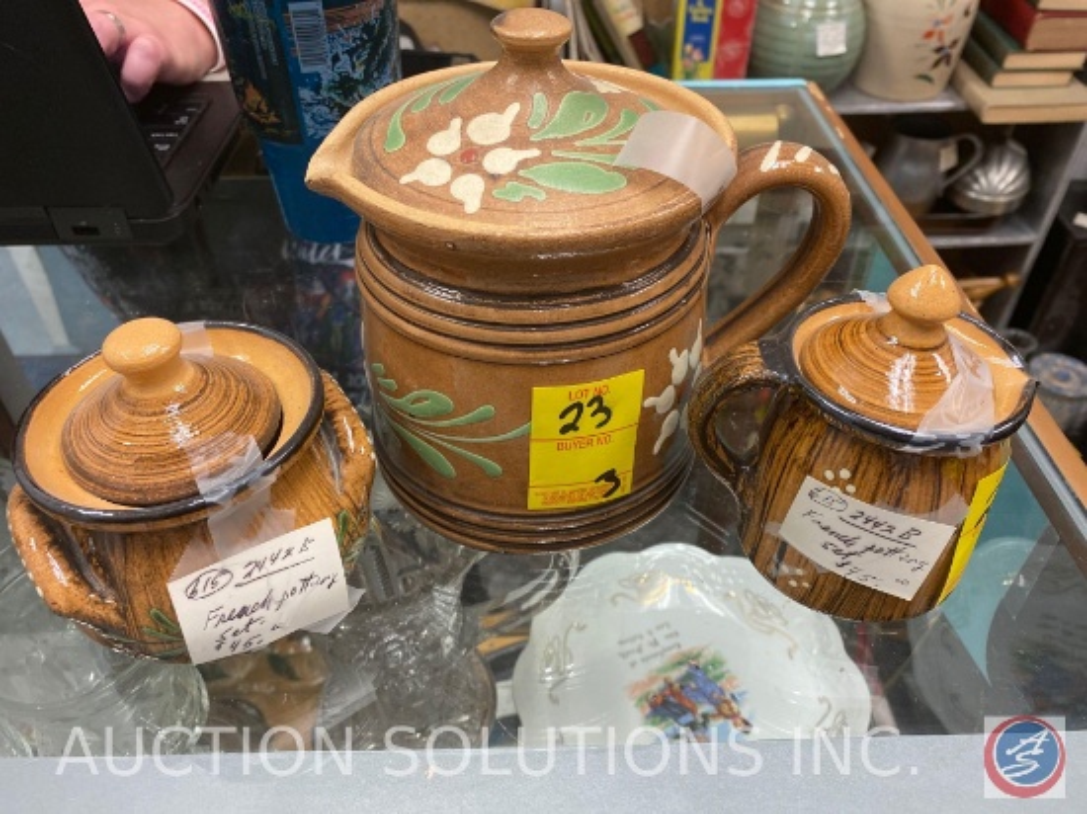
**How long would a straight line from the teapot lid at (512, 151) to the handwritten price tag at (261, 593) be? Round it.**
17 cm

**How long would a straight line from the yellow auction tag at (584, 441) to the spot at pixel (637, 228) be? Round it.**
9 cm

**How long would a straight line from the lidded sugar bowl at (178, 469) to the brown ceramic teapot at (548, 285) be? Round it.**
13 cm

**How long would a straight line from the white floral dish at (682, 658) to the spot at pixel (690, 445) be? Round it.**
10 cm

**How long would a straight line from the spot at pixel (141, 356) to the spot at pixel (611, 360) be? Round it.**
15 cm

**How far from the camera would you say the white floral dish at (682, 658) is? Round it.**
60 cm

